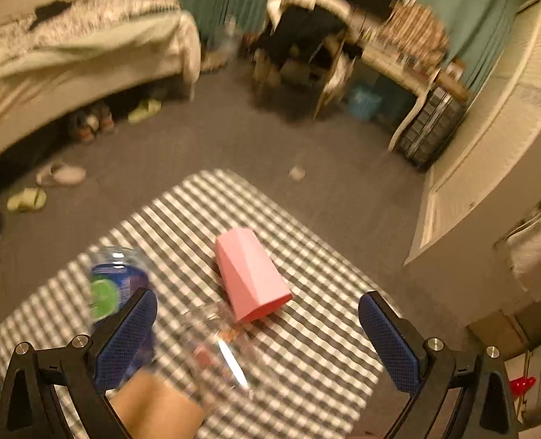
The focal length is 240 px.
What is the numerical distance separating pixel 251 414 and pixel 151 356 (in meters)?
0.119

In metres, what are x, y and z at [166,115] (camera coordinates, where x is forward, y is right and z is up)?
(1.242, -0.605, 0.616)

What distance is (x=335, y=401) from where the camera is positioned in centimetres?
21.7

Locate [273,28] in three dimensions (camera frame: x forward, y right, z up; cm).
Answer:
(109.3, 3.4, 111.4)

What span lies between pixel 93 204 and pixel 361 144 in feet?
5.714

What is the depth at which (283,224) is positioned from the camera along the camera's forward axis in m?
0.353

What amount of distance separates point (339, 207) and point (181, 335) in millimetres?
1079

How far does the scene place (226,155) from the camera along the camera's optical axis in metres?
1.168

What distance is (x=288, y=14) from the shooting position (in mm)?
969

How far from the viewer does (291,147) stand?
137.9cm

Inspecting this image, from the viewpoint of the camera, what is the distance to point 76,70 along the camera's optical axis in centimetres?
63.0

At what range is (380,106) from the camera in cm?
192.5

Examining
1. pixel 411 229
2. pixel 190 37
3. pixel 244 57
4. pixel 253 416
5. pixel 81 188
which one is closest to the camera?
pixel 253 416

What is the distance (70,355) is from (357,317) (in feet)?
1.045

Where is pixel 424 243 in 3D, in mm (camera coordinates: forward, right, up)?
(1041, 782, -120)

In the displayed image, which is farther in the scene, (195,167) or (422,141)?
(422,141)

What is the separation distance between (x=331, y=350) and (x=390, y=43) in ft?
7.192

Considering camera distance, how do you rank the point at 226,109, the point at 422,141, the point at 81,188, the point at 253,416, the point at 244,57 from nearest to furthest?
the point at 253,416, the point at 81,188, the point at 226,109, the point at 422,141, the point at 244,57

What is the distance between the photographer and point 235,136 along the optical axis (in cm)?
129.0

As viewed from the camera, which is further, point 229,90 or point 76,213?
point 229,90

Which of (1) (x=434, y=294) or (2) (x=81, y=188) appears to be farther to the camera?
(1) (x=434, y=294)

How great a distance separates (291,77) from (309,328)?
2.202 m

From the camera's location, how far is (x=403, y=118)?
1822 mm
